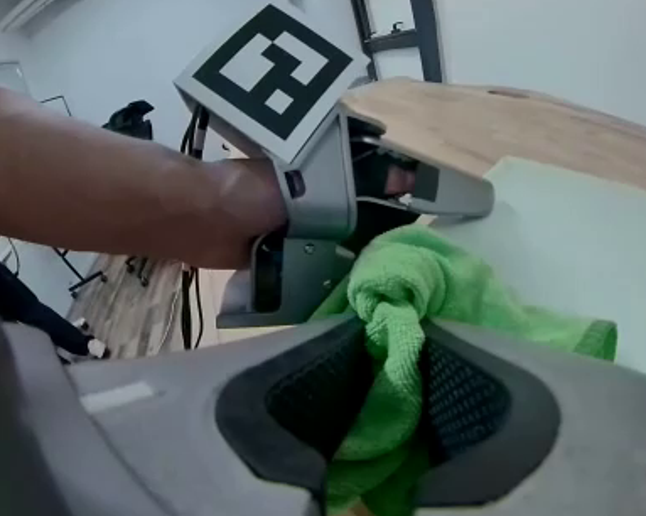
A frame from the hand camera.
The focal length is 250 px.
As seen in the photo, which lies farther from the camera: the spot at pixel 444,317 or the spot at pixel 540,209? spot at pixel 540,209
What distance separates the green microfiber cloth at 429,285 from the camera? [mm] 102
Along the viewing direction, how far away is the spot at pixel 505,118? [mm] 330
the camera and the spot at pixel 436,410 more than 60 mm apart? yes
